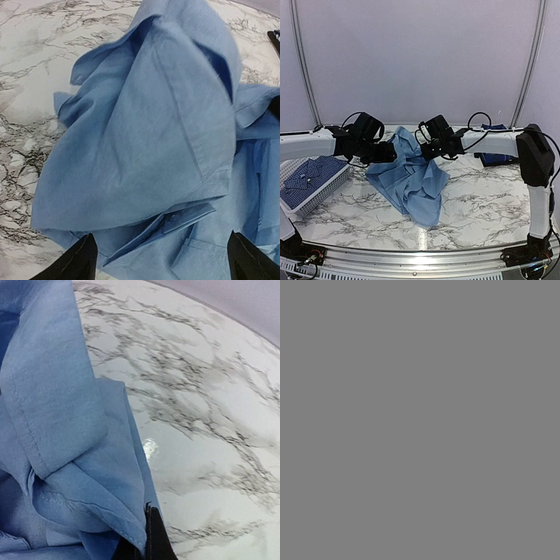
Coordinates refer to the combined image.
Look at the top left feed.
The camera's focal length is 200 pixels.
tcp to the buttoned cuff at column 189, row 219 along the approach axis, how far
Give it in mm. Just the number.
57

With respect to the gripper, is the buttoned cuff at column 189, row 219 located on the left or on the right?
right

